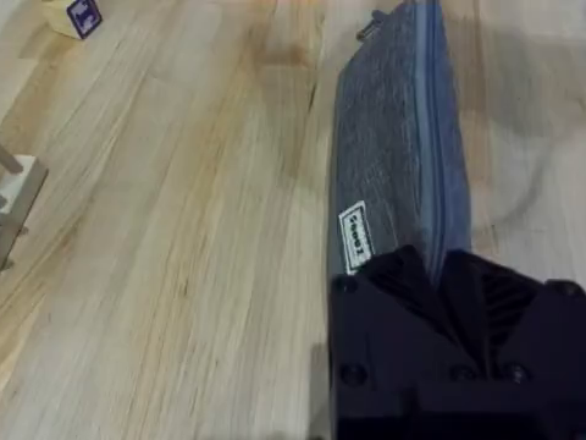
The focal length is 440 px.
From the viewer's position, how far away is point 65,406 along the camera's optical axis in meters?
0.244

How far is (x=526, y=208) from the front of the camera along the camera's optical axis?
0.951 ft

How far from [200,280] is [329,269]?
79 mm

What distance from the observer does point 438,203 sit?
0.188 metres

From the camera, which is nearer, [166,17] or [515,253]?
[515,253]

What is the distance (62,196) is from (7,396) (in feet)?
0.420

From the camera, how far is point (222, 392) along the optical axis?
243mm

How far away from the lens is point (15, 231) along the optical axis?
29.6 centimetres

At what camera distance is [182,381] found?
0.247m

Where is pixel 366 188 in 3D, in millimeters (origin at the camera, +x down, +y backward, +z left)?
(-15, -220, -37)

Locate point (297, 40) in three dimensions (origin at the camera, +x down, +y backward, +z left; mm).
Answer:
(-152, -380, -4)

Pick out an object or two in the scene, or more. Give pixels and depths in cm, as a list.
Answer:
- white label [355,236]: 22.0 cm

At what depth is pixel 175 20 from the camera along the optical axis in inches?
15.73

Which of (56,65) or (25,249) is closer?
(25,249)

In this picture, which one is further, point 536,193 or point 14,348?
point 536,193

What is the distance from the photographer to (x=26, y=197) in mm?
304

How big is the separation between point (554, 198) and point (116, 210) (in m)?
0.296

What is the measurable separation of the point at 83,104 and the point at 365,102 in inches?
9.15
